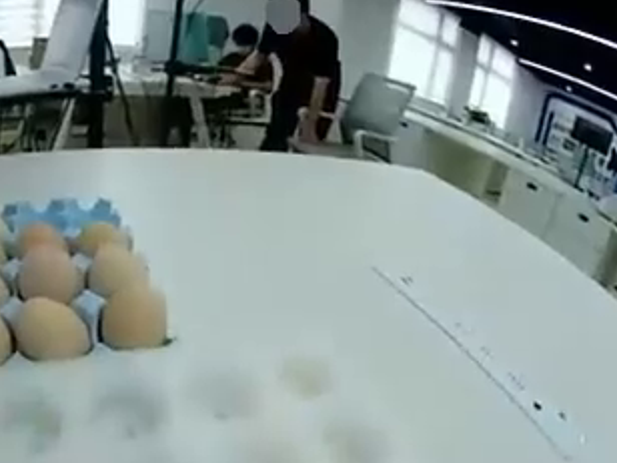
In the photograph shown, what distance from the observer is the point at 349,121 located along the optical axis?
2.51 meters

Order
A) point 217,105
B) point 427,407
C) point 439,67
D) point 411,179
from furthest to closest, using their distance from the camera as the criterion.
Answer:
point 439,67 → point 217,105 → point 411,179 → point 427,407

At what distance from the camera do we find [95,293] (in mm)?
246

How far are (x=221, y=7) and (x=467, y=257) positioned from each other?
167.33 inches

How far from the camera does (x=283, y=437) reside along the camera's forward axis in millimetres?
202

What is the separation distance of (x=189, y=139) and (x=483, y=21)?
17.844ft

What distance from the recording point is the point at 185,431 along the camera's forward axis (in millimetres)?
182

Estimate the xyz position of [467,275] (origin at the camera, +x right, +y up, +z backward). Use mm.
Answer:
(220, -51, -547)

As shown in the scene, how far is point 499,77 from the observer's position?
6.20 m

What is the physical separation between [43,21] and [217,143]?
8.110 feet

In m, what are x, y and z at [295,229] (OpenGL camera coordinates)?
(-0.016, 0.002, -0.521)

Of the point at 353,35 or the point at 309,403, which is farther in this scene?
the point at 353,35

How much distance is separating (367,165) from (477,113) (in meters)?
5.39

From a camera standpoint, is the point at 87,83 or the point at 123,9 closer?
the point at 87,83

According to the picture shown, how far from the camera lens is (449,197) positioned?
94.1 cm

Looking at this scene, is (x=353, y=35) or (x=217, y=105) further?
(x=353, y=35)

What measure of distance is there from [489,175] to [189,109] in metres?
2.57

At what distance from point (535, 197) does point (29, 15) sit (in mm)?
4347

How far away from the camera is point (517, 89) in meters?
6.27

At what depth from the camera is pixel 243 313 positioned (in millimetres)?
331

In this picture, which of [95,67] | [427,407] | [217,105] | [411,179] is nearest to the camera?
[427,407]

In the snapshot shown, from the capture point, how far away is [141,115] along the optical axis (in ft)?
6.75

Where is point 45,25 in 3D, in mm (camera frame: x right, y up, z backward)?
(-2276, 2107, -3123)
